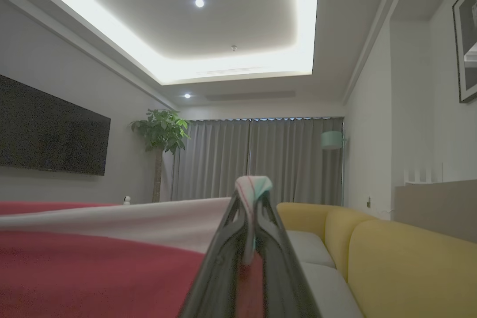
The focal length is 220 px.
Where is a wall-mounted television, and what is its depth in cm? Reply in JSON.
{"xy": [32, 128], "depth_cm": 185.4}
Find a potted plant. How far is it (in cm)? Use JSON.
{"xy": [160, 130], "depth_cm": 316.5}
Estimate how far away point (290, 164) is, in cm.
364.2
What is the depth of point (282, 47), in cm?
258.2
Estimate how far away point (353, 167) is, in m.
2.70
